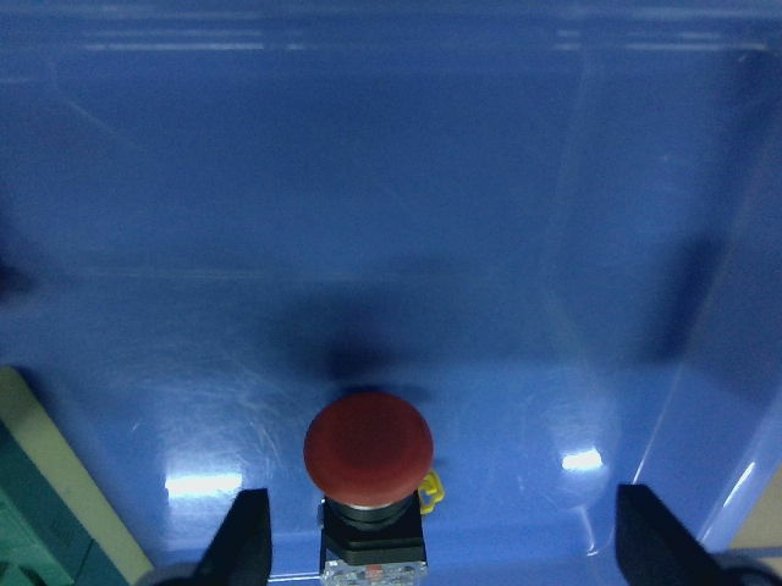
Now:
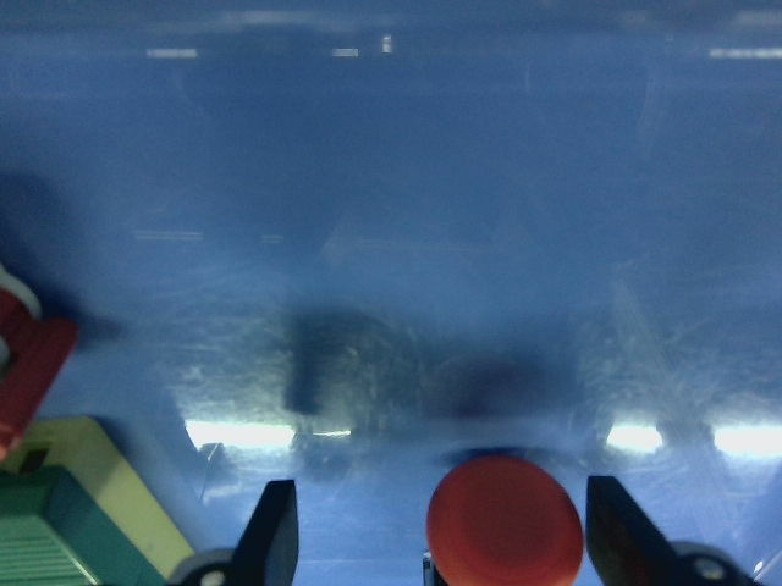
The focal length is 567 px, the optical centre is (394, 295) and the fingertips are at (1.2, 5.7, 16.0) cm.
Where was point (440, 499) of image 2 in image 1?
[317, 425]
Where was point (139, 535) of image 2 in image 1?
[57, 479]
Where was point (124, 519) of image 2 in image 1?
[42, 461]
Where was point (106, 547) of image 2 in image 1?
[29, 490]
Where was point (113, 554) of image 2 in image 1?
[35, 498]
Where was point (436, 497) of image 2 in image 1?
[314, 424]
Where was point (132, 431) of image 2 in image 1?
[47, 379]
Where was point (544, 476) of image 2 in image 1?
[405, 405]
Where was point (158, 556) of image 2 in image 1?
[73, 498]
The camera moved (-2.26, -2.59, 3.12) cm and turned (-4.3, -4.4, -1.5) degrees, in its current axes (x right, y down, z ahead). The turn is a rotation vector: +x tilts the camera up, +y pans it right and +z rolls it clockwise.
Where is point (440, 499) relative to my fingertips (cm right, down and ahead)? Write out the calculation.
Same point in image 1: (317, 425)
Lens distortion: small
With the camera's turn undone = (317, 425) rotated by (4.3, 4.4, 1.5) degrees = (359, 379)
Parallax in y = 379 − 499 = -120 px
Pixels from centre = 379 − 295 = 84 px
Depth = (focal length × move down − pixels from centre × move ahead) / parallax = (567 × (-2.59) − 84 × 3.12) / (-120) = (-1468.53 − 262.08) / (-120) = -1730.61 / (-120) = 14.4 cm
Right of the camera = (x − centre x) × depth / focal length = (440 − 394) × 14.4 / 567 = 1.2 cm
Down from the camera = (y − centre y) × depth / focal length = (499 − 295) × 14.4 / 567 = 5.2 cm
From the fingertips = (right, down, depth) − fingertips = (1.2, 5.2, 14.4) − (1.2, 5.7, 16.0) = (0.0, -0.5, -1.6) cm
Would closing now pinch that exact spot? yes
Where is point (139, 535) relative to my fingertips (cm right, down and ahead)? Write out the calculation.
Same point in image 1: (57, 479)
Lens distortion: small
With the camera's turn undone = (57, 479) rotated by (4.3, 4.4, 1.5) degrees = (116, 419)
Parallax in y = 419 − 535 = -116 px
Pixels from centre = 419 − 295 = 124 px
Depth = (focal length × move down − pixels from centre × move ahead) / parallax = (567 × (-2.59) − 124 × 3.12) / (-116) = (-1468.53 − 386.88) / (-116) = -1855.41 / (-116) = 16.0 cm
Right of the camera = (x − centre x) × depth / focal length = (139 − 394) × 16.0 / 567 = -7.2 cm
Down from the camera = (y − centre y) × depth / focal length = (535 − 295) × 16.0 / 567 = 6.8 cm
From the fingertips = (right, down, depth) − fingertips = (-7.2, 6.8, 16.0) − (1.2, 5.7, 16.0) = (-8.4, 1.1, 0.0) cm
Would closing now pinch that exact spot? no
